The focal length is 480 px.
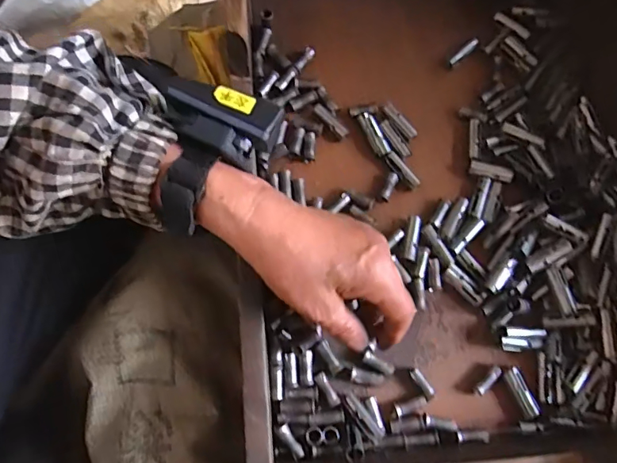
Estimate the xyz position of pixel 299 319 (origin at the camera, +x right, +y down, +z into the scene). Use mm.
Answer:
(-7, 66, 360)

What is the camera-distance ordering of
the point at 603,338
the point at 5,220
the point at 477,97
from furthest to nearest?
the point at 477,97 → the point at 603,338 → the point at 5,220

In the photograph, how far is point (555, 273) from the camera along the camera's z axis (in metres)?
0.37

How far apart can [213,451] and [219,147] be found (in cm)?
22.0

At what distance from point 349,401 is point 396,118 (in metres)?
0.24

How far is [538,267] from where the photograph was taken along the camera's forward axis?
1.215 ft

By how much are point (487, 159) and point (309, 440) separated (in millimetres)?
269

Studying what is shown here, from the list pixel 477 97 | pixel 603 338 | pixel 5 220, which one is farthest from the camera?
pixel 477 97

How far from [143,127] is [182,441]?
223 millimetres

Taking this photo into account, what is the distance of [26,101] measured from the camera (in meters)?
0.27

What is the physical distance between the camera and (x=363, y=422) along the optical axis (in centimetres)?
34.6

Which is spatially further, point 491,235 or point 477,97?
point 477,97

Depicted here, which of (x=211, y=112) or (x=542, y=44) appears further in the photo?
(x=542, y=44)

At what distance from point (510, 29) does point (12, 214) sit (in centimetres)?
44.1

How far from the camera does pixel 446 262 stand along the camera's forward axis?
0.39m

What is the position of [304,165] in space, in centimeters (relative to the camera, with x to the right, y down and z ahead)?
(-0.3, -5.7, 41.1)

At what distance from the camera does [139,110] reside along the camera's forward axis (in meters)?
0.30

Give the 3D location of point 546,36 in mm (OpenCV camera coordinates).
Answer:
(221, -182, 445)

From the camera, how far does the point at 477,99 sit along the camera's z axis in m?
0.43

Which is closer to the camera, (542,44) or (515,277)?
(515,277)

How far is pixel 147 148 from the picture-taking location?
280 millimetres

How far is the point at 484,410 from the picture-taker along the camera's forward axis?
1.217ft

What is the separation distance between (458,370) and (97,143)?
0.31 m
